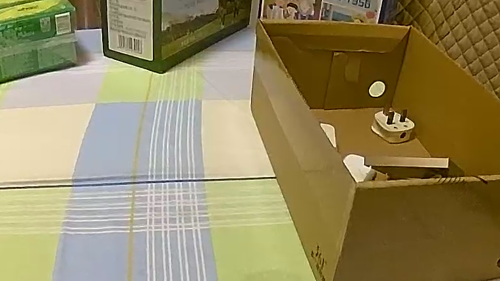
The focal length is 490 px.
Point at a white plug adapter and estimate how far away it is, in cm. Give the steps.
Pixel: (392, 127)
Edge pixels: (372, 124), (414, 129)
Apparent size = √((414 - 372)² + (129 - 124)²) = 42 px
Actual size ≈ 5.5 cm
Distance = focal length · actual size / apparent size = 490 · 5.5 / 42 = 64.2 cm
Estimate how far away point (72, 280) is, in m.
0.40
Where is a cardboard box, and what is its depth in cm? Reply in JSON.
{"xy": [396, 237], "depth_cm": 36.8}
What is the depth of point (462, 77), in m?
0.53
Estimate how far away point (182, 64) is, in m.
0.73
